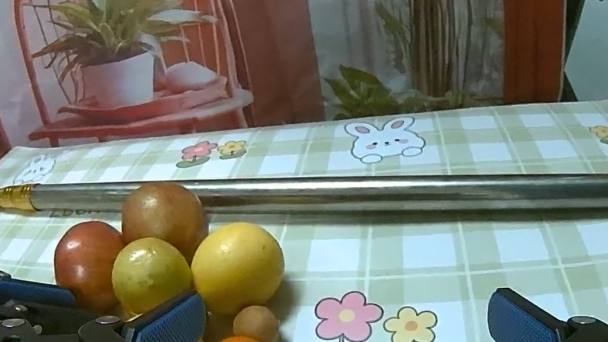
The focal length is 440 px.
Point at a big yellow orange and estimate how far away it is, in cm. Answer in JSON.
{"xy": [238, 265], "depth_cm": 24.3}
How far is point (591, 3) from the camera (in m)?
0.757
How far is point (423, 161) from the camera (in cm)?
38.5
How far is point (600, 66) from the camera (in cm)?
84.9
